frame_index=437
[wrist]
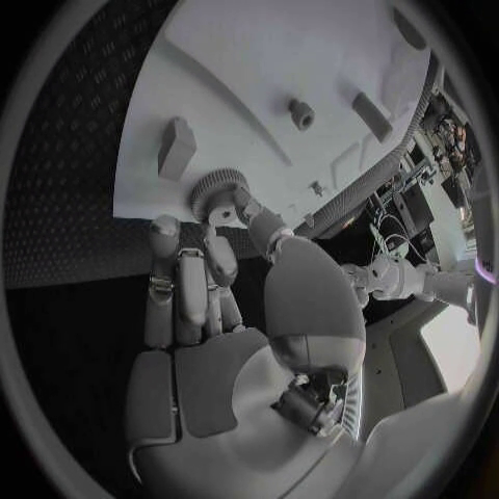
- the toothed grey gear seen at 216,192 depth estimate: 0.12 metres
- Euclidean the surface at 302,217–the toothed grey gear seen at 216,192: 0.28 metres
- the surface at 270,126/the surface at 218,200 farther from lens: the surface at 218,200
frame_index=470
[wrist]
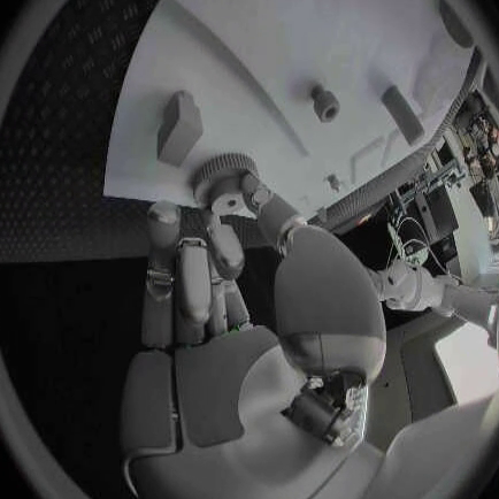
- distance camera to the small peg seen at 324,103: 0.06 metres
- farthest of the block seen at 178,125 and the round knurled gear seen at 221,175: the round knurled gear
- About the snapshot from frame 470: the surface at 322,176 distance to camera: 0.19 metres
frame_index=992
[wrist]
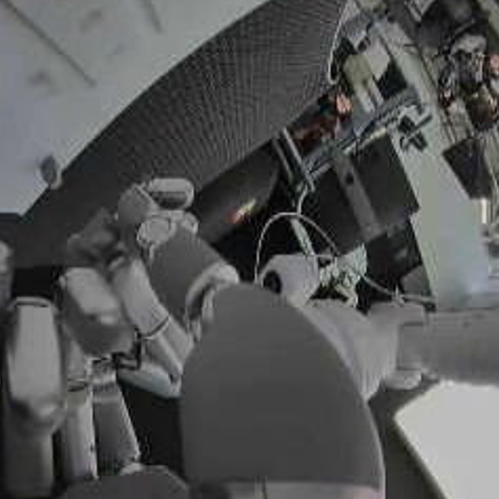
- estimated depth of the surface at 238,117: 0.49 metres
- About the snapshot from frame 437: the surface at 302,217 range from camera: 0.33 metres
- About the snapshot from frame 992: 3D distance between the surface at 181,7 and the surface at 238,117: 0.29 metres
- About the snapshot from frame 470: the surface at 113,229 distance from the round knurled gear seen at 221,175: 0.13 metres
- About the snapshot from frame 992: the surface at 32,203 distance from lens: 0.27 metres
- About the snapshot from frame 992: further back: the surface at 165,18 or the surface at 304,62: the surface at 304,62
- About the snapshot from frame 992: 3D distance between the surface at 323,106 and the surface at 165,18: 1.65 metres
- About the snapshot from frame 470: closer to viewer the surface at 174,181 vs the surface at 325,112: the surface at 325,112
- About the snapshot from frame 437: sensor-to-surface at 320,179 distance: 0.20 metres
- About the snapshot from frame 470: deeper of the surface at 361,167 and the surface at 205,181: the surface at 361,167
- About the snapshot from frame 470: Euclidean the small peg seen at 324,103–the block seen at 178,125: 0.07 metres
